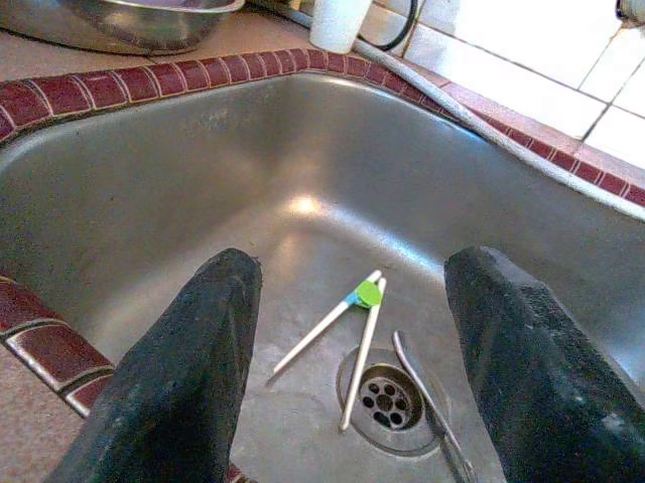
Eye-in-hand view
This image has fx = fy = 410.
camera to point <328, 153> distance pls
Close to 14.9 inches.

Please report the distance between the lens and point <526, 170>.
Approximately 12.7 inches.

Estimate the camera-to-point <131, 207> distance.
The depth is 9.2 inches.

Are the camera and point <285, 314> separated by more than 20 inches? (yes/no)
no

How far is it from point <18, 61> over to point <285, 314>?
Approximately 8.9 inches.

